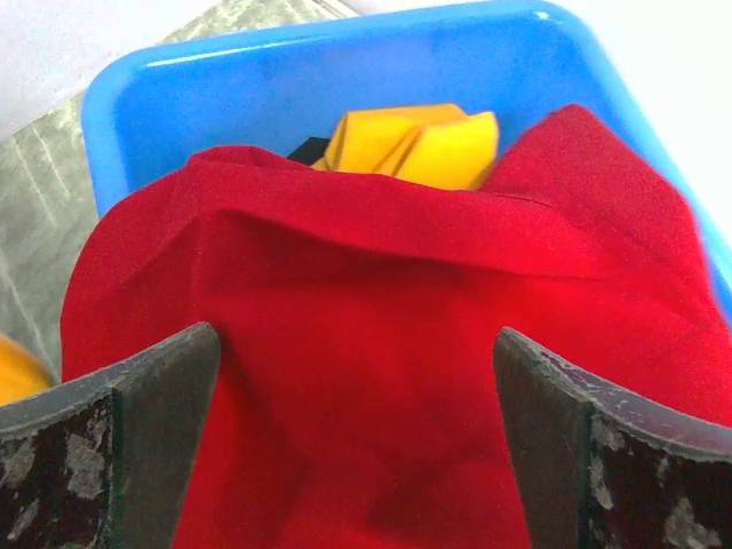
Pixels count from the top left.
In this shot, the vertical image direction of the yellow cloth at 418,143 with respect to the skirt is up.
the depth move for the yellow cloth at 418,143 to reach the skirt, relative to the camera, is closer
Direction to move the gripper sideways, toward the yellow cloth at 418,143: right.
